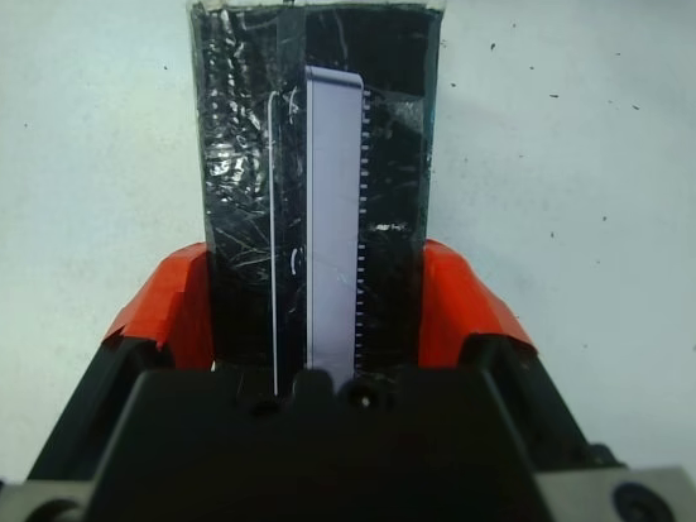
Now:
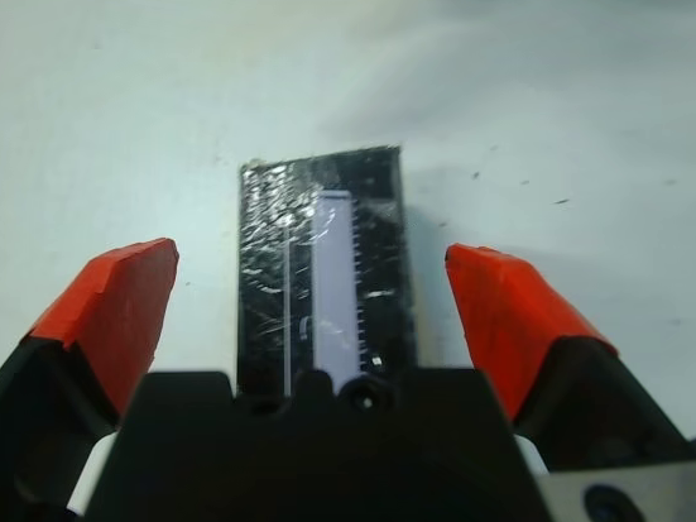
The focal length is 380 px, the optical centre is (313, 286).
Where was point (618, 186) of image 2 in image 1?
[598, 97]
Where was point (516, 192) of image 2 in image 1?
[520, 75]
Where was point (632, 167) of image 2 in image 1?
[613, 84]
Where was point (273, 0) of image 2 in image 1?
out of view
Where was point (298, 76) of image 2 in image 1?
out of view
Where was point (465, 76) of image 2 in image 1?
out of view
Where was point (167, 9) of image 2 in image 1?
out of view
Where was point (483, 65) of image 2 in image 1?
out of view
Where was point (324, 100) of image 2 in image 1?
out of view
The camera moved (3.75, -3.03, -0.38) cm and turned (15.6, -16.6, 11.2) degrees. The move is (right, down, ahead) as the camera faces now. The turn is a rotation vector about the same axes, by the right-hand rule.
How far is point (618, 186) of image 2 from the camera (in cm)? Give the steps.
In image 1: (598, 97)
Lens distortion: small
With the camera's turn undone = (598, 97) rotated by (-15.6, 16.6, -11.2) degrees = (719, 110)
Disparity in x = 719 - 618 = 101 px
Pixels from centre = 719 - 313 = 406 px
Depth = (focal length × move right - pixels from centre × move ahead) / disparity = (380 × 3.75 - 406 × (-0.38)) / 101 = (1425 - (-154.28)) / 101 = 1579.28 / 101 = 15.6 cm
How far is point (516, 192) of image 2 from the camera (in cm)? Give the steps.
In image 1: (520, 75)
Lens distortion: small
With the camera's turn undone = (520, 75) rotated by (-15.6, 16.6, -11.2) degrees = (608, 120)
Disparity in x = 608 - 516 = 92 px
Pixels from centre = 608 - 313 = 295 px
Depth = (focal length × move right - pixels from centre × move ahead) / disparity = (380 × 3.75 - 295 × (-0.38)) / 92 = (1425 - (-112.1)) / 92 = 1537.1 / 92 = 16.7 cm
